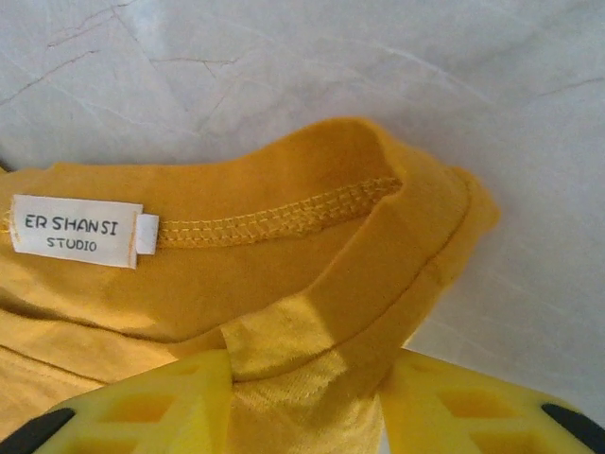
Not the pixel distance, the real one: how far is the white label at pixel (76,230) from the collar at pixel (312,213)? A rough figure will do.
64 mm.
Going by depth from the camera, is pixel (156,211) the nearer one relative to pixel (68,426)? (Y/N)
N.
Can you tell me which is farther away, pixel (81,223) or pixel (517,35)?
Pixel (81,223).
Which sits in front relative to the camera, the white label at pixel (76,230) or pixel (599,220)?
Pixel (599,220).
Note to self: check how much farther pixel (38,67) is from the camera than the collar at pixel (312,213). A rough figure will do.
30 mm.
